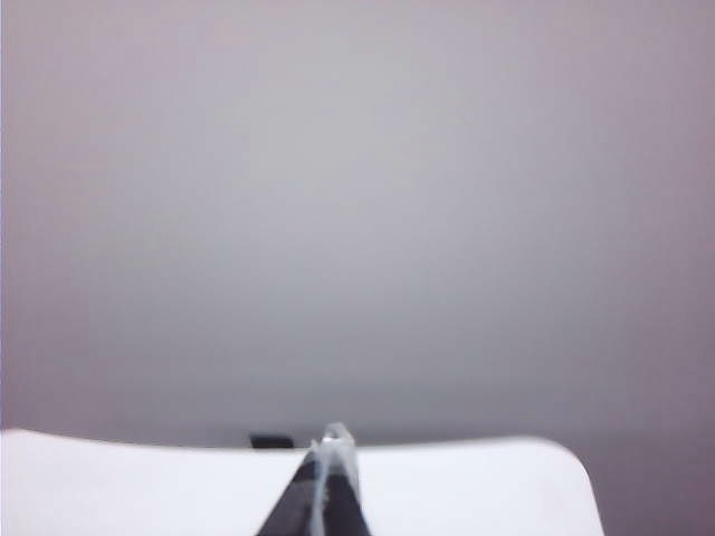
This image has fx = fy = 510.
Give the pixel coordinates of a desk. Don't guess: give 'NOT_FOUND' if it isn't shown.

144,485

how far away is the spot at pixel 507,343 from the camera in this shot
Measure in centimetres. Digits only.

81.2

